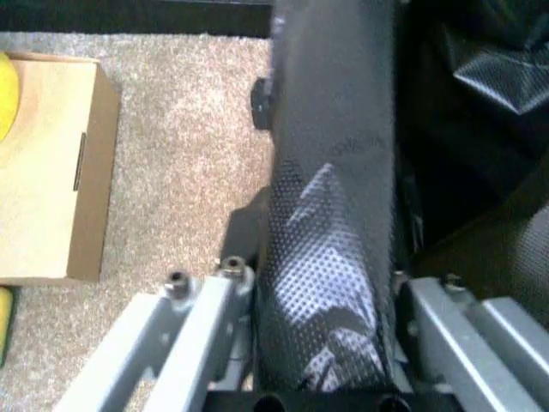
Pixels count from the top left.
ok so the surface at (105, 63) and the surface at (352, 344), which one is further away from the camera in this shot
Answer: The surface at (105, 63).
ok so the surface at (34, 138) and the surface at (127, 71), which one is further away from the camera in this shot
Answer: The surface at (127, 71).
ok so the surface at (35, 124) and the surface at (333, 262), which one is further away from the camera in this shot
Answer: The surface at (35, 124).
